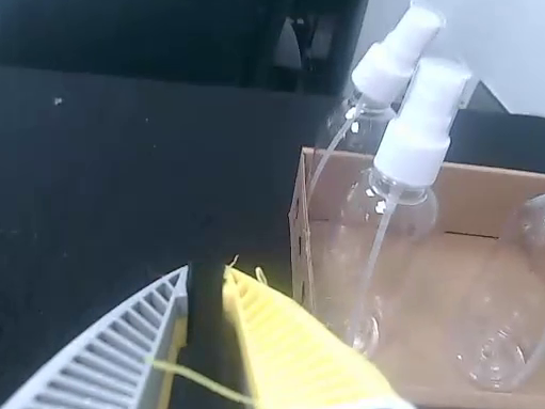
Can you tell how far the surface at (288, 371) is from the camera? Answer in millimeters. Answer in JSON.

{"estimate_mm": 93}

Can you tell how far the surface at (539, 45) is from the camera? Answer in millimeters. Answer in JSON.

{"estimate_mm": 1114}

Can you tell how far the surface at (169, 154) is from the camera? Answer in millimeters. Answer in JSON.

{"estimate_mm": 340}

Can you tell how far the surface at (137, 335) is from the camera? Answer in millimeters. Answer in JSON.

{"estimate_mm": 98}

